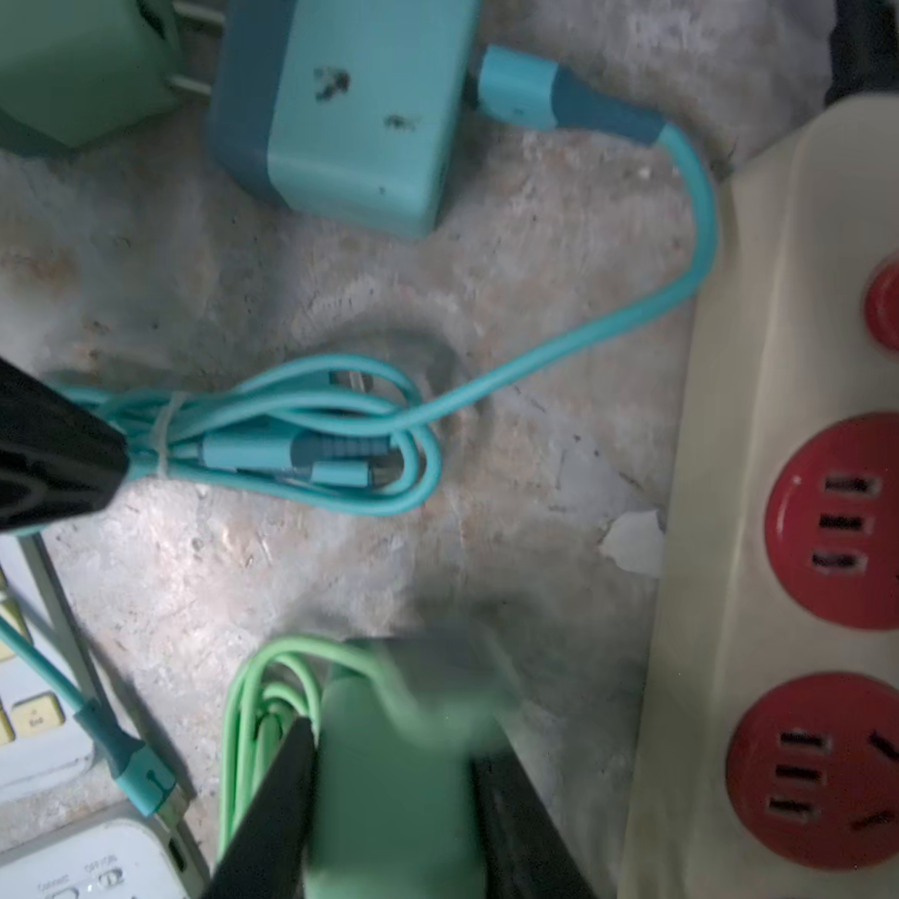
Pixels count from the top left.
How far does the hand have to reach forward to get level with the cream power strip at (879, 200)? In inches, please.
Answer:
1.3 inches
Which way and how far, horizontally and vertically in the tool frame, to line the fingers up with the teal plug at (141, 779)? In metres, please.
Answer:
0.065 metres to the left, 0.046 metres down
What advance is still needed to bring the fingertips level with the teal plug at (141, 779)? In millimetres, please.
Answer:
24 millimetres
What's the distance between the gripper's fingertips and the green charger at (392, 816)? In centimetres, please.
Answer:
2.0 centimetres
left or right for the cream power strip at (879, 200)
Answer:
right
